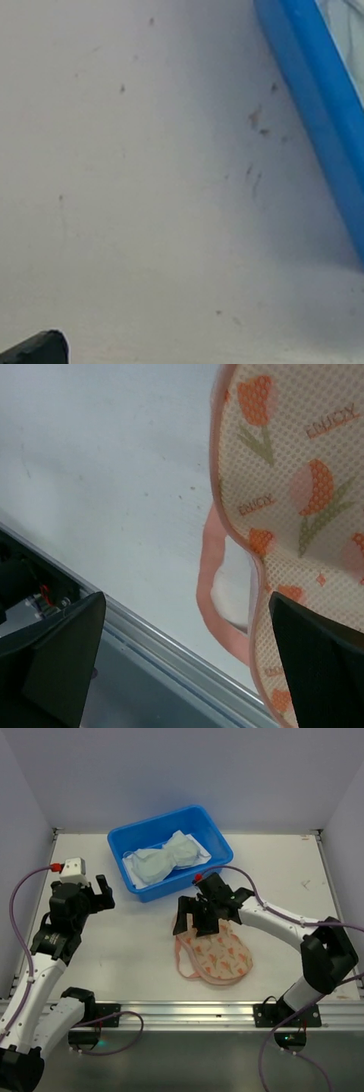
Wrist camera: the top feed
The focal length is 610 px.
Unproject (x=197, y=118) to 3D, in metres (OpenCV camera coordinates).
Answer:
(0.012, -0.044, 0.434)

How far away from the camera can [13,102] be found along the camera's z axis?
1.439 ft

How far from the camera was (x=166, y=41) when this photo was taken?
0.46 metres

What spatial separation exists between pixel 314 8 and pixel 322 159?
0.12 metres

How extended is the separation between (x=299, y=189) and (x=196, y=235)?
0.08 meters

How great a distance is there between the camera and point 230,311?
1.223ft

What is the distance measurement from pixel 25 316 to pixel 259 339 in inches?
5.50

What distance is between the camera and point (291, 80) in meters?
0.42

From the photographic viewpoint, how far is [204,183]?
0.41 meters

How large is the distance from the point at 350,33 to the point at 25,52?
227 mm

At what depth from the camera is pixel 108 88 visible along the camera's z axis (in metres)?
0.45

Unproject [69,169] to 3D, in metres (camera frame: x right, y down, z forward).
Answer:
(-0.071, -0.007, 0.417)

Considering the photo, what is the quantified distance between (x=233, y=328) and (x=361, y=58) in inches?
8.09

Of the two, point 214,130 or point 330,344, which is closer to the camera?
point 330,344

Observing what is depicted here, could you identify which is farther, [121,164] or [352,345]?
[121,164]

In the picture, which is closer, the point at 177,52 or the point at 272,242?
the point at 272,242

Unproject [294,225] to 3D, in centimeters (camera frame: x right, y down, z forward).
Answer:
(7.4, 2.9, 39.8)

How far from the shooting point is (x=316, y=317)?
1.214ft

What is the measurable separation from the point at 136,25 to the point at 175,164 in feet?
0.39

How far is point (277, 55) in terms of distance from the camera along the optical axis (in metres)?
0.44

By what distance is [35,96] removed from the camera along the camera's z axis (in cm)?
44.1
